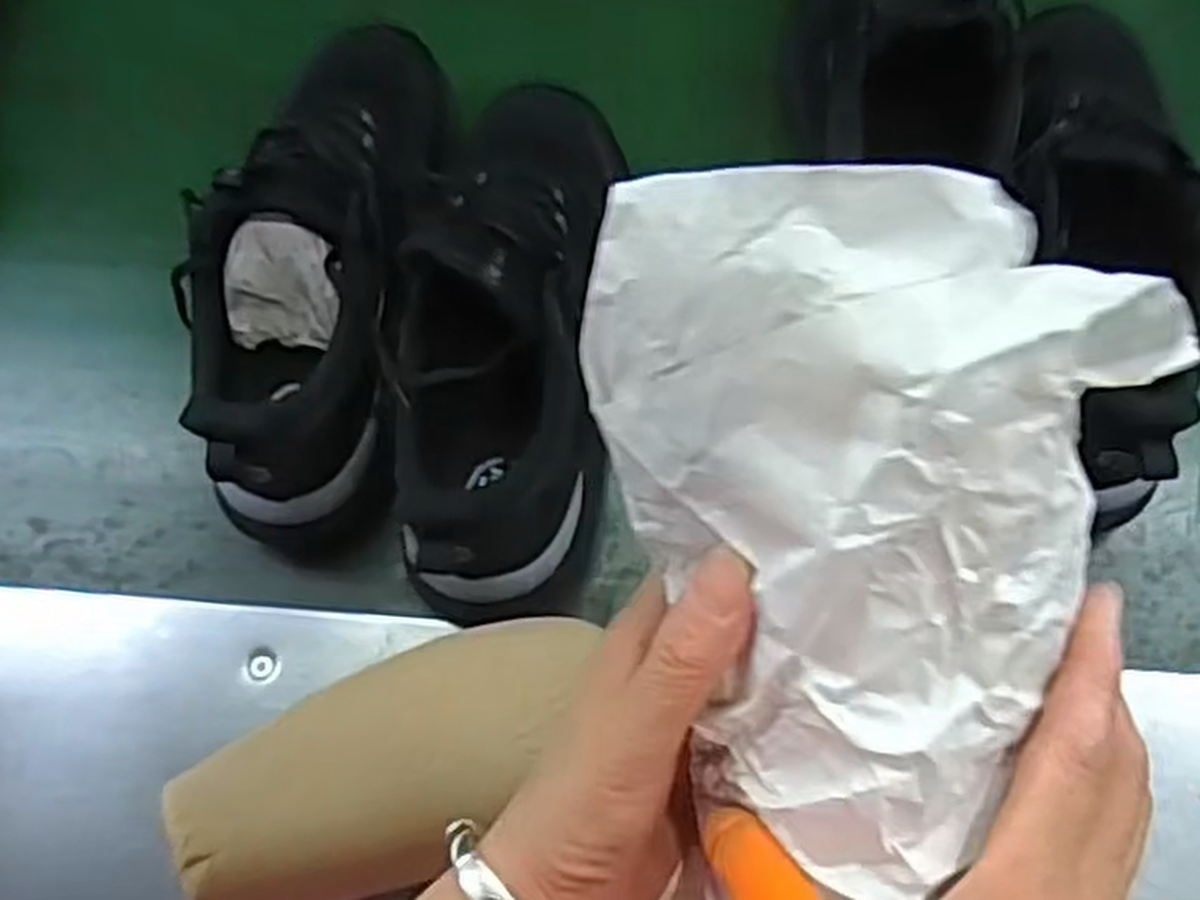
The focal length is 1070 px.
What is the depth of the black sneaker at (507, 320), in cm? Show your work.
Opposite edges: (524, 83), (487, 621)
True span across the line of sight ≈ 29.0 cm
Apparent span = √((524 - 487)² + (621 - 83)²) = 539 px
Depth = focal length × true span / apparent span = 1070 × 29.0 / 539 = 57.6 cm
